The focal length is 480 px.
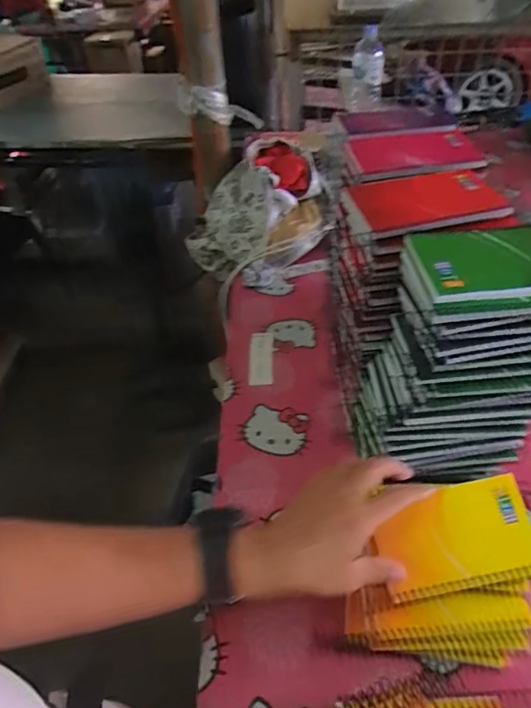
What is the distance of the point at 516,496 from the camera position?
415mm

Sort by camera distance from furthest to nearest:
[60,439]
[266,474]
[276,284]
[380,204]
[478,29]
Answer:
[60,439]
[478,29]
[276,284]
[266,474]
[380,204]

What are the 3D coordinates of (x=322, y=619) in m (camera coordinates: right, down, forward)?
(0.052, 0.242, 0.440)

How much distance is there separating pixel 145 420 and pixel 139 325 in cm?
36.6

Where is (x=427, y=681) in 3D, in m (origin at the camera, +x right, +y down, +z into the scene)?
(0.134, 0.270, 0.396)

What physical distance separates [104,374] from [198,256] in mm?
1138

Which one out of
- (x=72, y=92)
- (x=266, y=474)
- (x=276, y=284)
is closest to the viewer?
(x=266, y=474)

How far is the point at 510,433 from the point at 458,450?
0.161ft

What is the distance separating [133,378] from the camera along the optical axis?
187.5 centimetres

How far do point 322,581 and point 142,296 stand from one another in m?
1.591

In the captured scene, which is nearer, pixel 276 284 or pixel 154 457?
pixel 276 284

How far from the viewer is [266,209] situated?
33.74 inches

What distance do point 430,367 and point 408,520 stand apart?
0.449 feet

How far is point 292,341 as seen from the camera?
726mm

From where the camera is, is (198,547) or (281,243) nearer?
(198,547)

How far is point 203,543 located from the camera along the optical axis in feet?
1.117

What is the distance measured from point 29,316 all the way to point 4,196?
84.7 cm

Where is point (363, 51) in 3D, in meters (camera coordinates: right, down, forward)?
(0.240, -0.741, 1.147)

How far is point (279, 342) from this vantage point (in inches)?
28.65

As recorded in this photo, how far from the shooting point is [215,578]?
32.7cm

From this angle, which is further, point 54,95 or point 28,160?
point 54,95

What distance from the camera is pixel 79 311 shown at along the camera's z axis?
6.196 ft

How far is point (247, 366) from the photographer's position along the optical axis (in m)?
0.689
